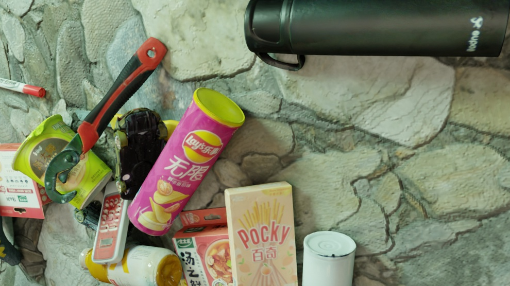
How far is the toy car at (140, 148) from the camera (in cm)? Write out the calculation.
Edge pixels: (129, 110), (132, 199)
Physical span across the view ≈ 12.5 cm
Span in the image = √((132 - 129)² + (199 - 110)²) = 89 px
Focal length ≈ 470 px
Depth = focal length · physical span / span in the image = 470 · 12.5 / 89 = 66.0 cm
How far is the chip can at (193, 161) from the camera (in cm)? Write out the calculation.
Edge pixels: (226, 95), (146, 233)
Physical span across the view ≈ 21.3 cm
Span in the image = √((226 - 146)² + (233 - 95)²) = 160 px
Depth = focal length · physical span / span in the image = 470 · 21.3 / 160 = 62.6 cm
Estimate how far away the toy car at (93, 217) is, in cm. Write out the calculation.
Edge pixels: (85, 206), (130, 236)
Physical span across the view ≈ 8.7 cm
Span in the image = √((130 - 85)² + (236 - 206)²) = 54 px
Depth = focal length · physical span / span in the image = 470 · 8.7 / 54 = 75.7 cm
